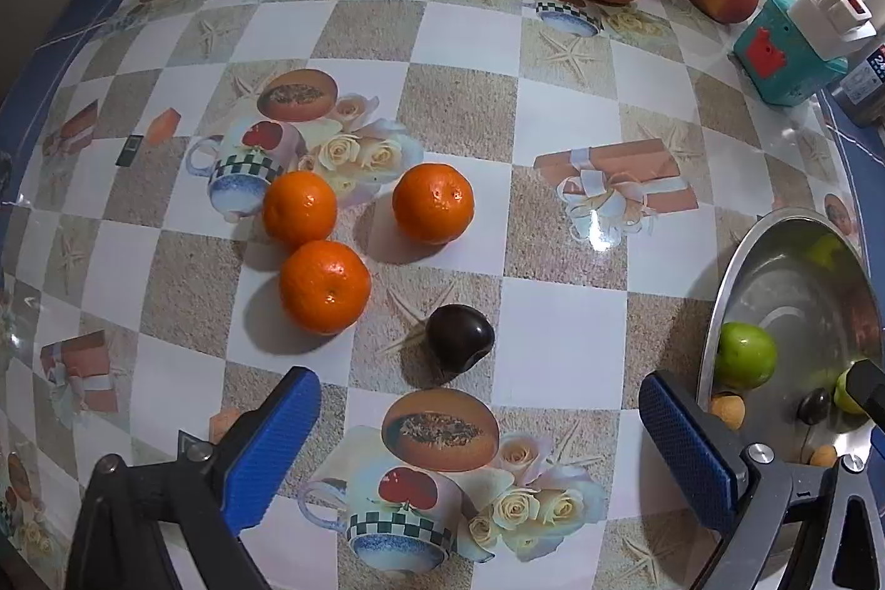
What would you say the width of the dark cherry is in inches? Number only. 1.0
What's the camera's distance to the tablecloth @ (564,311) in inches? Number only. 7.2
